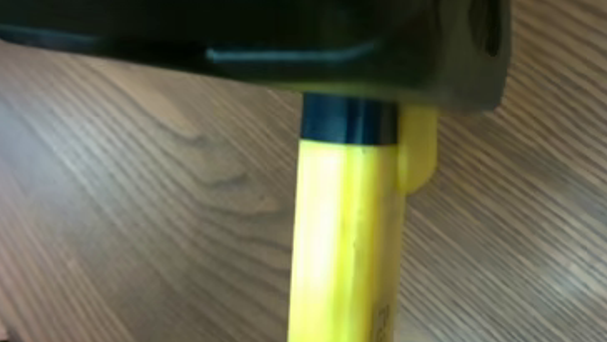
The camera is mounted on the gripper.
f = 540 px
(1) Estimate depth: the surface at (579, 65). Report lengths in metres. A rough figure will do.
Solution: 0.20 m.
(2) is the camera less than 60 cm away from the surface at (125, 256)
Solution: Yes.
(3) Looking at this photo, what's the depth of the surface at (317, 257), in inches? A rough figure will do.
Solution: 3 in.
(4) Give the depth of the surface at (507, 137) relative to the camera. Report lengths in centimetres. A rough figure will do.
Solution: 22 cm.
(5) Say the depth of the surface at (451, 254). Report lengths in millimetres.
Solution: 224 mm.
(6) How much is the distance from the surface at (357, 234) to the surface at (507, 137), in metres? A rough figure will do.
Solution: 0.16 m.
